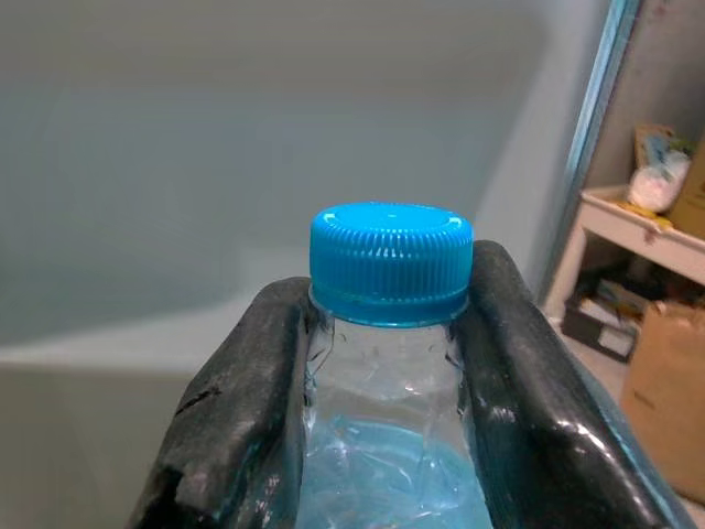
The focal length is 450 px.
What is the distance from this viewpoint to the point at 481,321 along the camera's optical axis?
70mm

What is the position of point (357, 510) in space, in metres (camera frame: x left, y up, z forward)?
(-0.001, -0.056, 0.098)

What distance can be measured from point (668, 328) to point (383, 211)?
1072mm

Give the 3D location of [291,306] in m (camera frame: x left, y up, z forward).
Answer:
(0.011, -0.008, 0.078)

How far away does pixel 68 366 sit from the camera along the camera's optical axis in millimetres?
271

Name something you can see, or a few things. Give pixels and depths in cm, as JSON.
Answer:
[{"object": "blue cap", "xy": [391, 261], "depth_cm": 6.9}]

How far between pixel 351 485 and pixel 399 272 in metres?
0.055

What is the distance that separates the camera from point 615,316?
1.314 metres

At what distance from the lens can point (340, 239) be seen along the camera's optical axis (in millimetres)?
72

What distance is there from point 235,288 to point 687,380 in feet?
3.181

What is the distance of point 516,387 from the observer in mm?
60

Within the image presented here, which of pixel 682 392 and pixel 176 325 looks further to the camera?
pixel 682 392

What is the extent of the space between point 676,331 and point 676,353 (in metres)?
0.044

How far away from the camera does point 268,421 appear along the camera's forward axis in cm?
5.8

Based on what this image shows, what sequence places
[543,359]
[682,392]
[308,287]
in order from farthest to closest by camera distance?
[682,392] → [308,287] → [543,359]

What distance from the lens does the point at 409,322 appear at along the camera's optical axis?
0.073 meters

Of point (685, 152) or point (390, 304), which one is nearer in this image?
point (390, 304)

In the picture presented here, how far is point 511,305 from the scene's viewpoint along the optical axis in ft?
0.228
